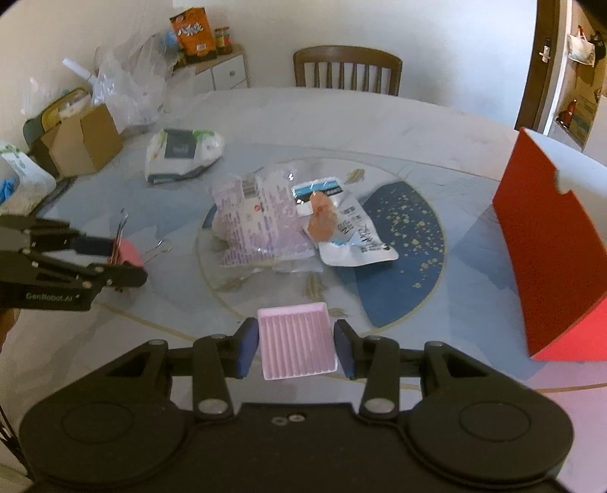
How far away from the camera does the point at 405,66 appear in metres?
0.91

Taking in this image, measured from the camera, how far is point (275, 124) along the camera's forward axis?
432 millimetres

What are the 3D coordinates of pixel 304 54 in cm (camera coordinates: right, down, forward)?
(3.0, -84.2, 93.9)

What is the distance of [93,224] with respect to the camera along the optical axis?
306 mm

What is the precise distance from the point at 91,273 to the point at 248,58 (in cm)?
129.3

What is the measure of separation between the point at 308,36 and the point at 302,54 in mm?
102

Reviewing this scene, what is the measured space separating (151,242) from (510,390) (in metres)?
0.31

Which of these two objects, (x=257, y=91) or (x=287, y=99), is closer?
(x=287, y=99)

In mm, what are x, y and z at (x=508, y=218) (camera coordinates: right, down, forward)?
(228, -44, 241)

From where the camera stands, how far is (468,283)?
21.7cm

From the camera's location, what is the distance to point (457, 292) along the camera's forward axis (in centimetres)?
21.2

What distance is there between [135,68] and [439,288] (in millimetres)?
789

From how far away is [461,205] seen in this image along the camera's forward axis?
0.28 metres

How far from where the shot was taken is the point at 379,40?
2.813 ft

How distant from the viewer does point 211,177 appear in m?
0.34

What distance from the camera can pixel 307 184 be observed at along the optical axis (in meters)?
0.28

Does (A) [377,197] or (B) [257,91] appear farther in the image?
(B) [257,91]

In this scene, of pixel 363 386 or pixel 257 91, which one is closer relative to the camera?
pixel 363 386

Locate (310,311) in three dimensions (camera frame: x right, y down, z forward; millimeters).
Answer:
(8, 30, 160)

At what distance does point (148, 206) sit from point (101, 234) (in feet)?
0.24

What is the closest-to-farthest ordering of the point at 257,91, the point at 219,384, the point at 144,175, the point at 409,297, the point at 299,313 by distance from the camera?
the point at 219,384, the point at 299,313, the point at 409,297, the point at 144,175, the point at 257,91

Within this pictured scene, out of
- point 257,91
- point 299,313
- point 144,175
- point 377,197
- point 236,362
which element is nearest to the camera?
point 236,362

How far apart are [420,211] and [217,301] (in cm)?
22.1
